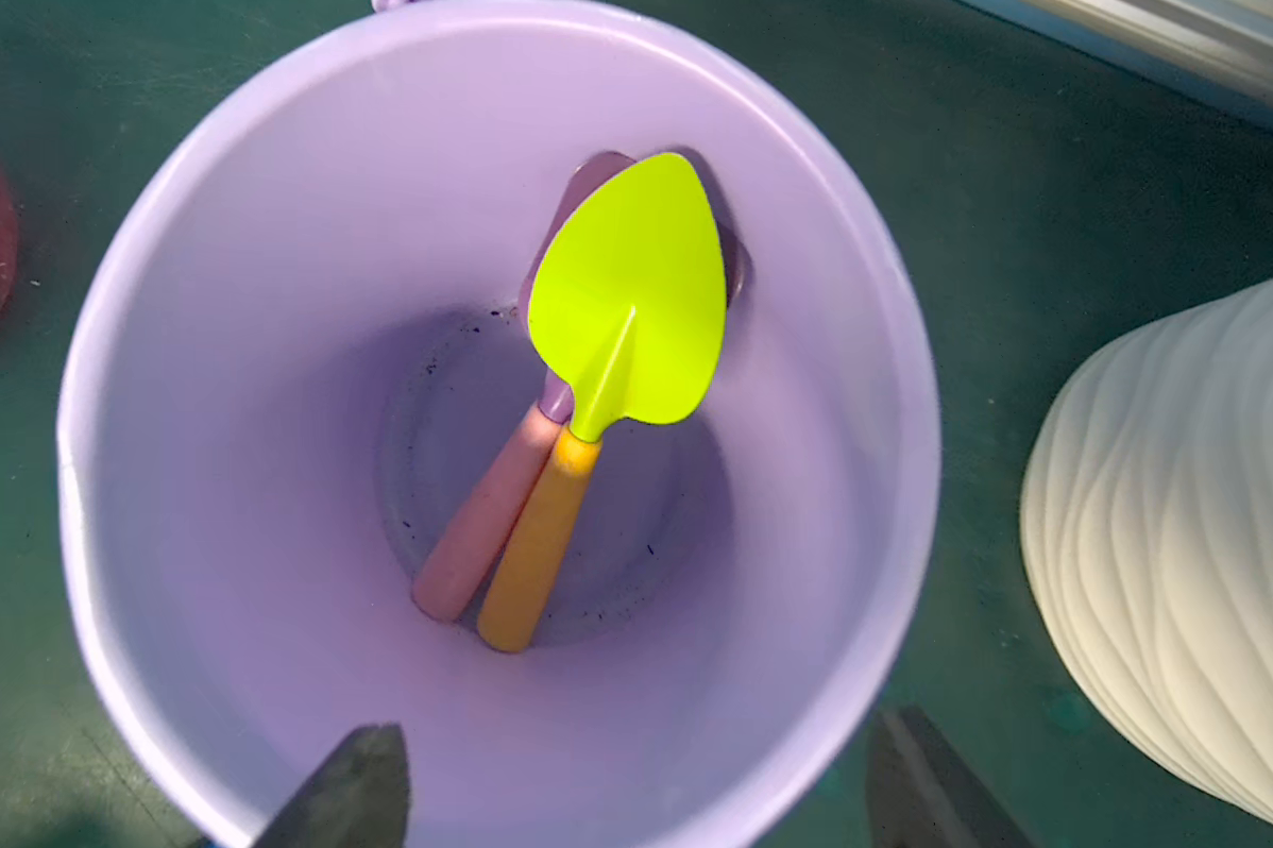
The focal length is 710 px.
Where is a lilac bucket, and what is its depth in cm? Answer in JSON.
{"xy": [302, 370], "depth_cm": 24.9}
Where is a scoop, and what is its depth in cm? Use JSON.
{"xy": [628, 286], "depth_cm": 24.9}
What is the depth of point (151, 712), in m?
0.153
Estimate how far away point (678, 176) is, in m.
0.223
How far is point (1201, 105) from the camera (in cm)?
39.8
